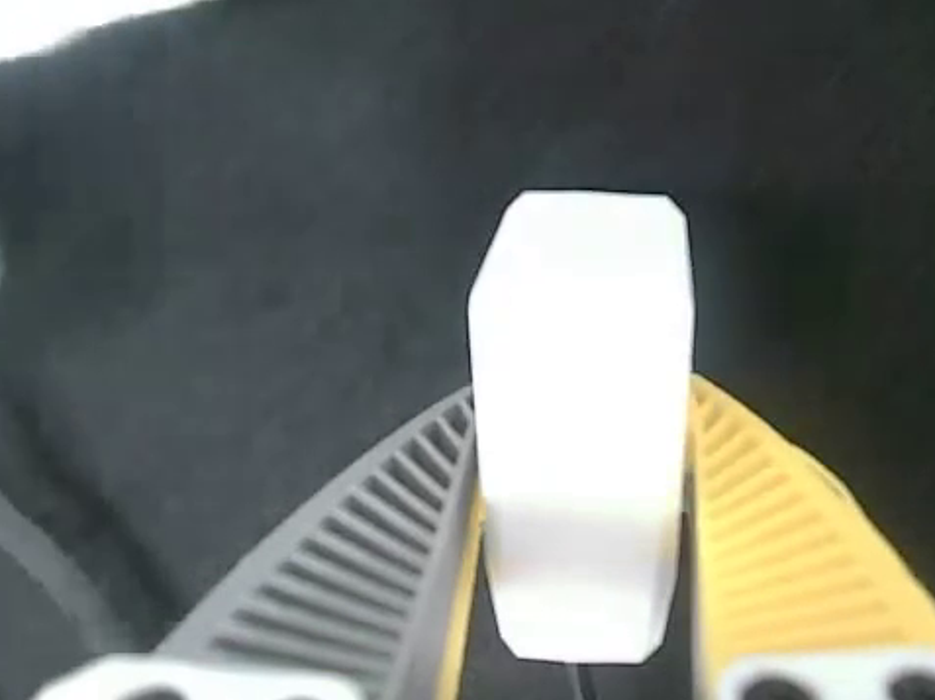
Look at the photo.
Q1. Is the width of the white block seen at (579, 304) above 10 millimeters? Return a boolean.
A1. true

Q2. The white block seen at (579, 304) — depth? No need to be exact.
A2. It's about 92 millimeters away.

